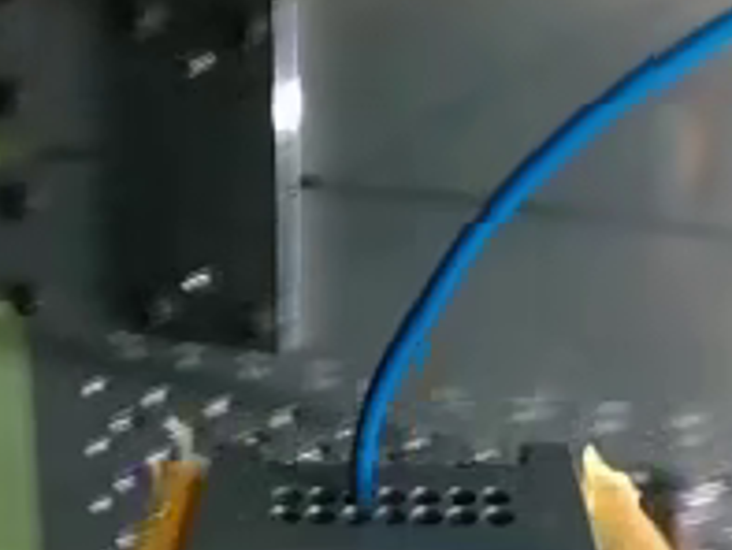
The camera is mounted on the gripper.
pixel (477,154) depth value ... 28.5cm
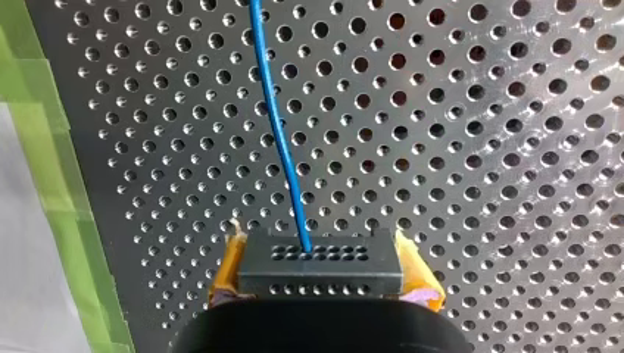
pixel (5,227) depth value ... 34.8cm
